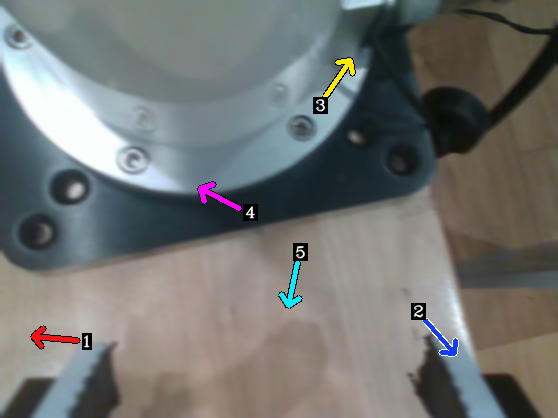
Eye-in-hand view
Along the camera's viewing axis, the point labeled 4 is 0.165 m out.
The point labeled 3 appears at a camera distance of 0.170 m.
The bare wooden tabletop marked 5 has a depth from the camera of 0.179 m.
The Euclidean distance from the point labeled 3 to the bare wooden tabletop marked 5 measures 0.083 m.
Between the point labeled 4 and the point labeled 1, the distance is 0.072 m.
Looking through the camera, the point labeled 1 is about 0.171 m away.
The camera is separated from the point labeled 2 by 0.135 m.
